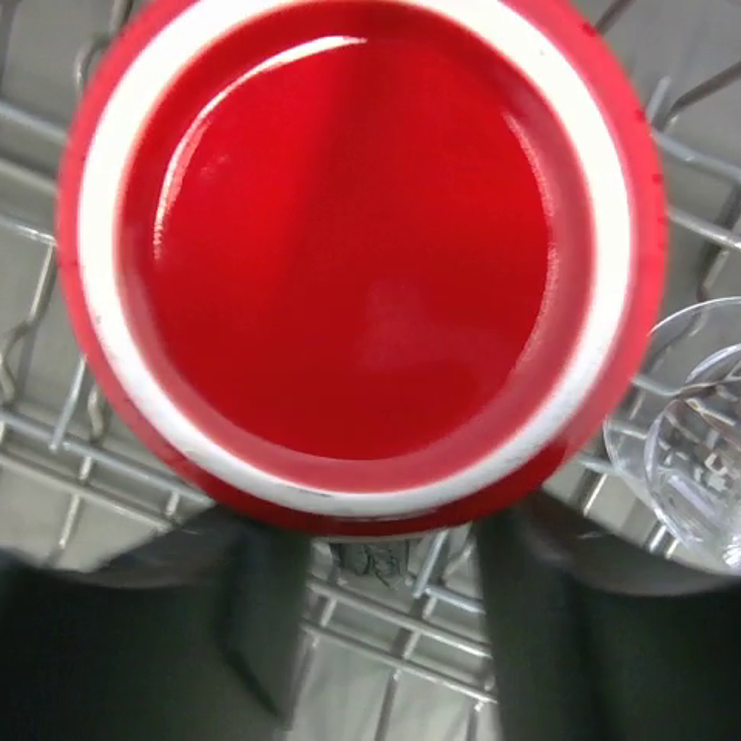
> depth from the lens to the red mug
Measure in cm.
about 9.3 cm
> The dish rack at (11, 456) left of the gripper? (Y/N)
Y
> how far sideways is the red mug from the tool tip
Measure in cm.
left by 0.5 cm
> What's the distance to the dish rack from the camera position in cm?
about 18.7 cm
